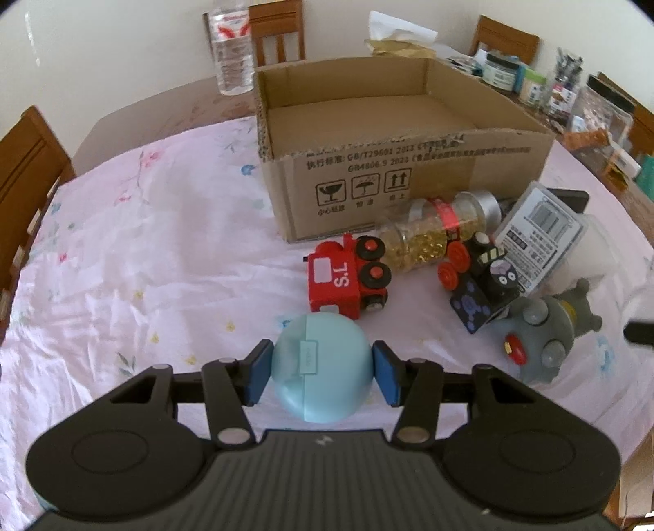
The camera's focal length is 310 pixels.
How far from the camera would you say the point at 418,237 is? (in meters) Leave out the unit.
0.182
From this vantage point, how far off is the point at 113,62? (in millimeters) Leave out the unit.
761
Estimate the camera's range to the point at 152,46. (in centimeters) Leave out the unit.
78.8
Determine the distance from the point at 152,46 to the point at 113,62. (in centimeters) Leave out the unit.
17.6
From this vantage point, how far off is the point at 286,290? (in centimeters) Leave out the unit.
20.2
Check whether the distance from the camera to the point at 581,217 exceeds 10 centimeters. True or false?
True.
